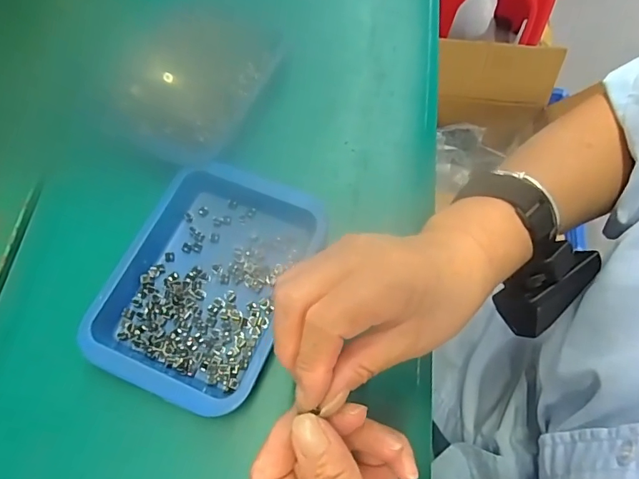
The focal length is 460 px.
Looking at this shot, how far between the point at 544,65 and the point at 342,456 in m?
1.039

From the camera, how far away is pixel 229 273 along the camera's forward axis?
0.326 meters

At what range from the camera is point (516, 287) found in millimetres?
275

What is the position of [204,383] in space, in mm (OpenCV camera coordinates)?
(-74, 92, 298)

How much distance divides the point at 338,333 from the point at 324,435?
1.93 inches

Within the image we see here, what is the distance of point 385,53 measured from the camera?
0.409 meters

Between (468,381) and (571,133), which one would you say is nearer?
(571,133)

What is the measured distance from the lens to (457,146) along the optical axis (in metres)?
1.131

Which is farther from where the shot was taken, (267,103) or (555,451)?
(267,103)

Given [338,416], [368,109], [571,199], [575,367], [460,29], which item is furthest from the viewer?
[460,29]

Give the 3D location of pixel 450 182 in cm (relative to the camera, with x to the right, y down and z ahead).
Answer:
(31.3, -13.7, 109.5)

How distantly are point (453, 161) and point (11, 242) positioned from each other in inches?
39.05

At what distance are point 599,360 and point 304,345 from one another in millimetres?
165

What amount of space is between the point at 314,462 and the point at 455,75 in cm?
100.0

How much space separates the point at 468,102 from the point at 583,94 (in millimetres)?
247

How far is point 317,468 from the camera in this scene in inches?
7.73

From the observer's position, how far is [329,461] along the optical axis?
197 mm

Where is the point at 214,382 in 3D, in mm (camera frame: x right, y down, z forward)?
(-66, 91, 296)

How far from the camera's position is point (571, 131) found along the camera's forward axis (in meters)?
0.306

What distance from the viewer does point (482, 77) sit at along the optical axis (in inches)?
40.40

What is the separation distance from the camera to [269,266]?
1.073 feet

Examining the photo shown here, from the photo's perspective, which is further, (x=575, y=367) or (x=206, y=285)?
(x=206, y=285)

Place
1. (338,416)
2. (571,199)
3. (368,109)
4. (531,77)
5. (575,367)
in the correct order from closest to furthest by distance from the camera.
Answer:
(338,416) < (575,367) < (571,199) < (368,109) < (531,77)
